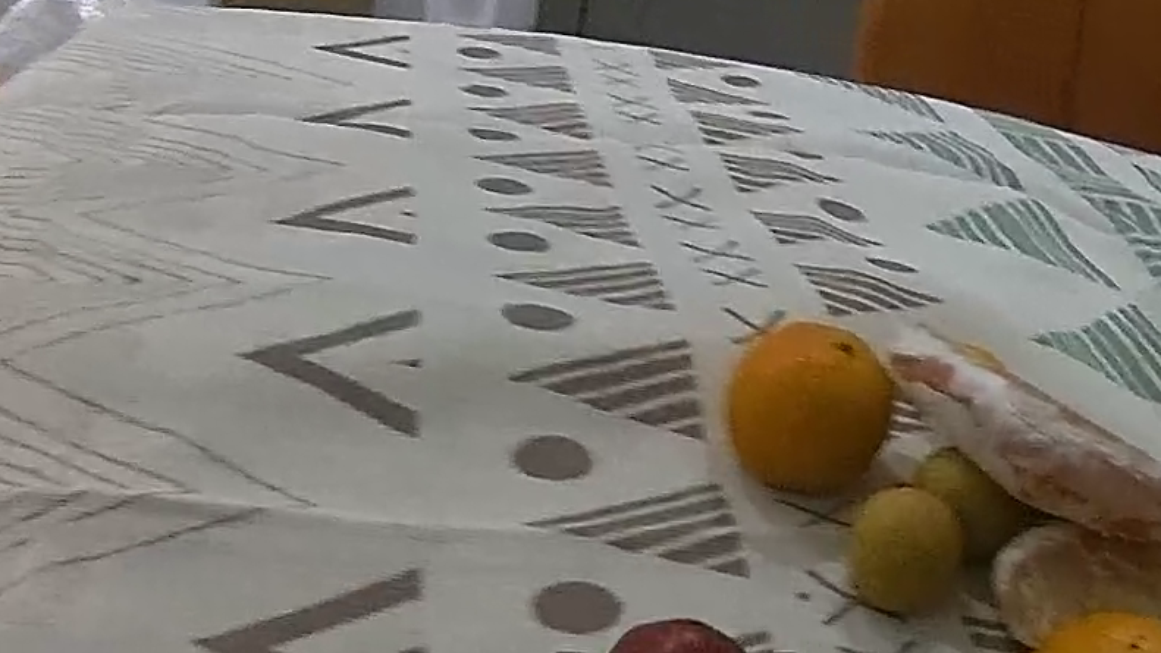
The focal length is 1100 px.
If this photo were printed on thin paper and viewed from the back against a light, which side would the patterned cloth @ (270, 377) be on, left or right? right
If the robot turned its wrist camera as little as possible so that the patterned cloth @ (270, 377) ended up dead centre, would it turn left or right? left
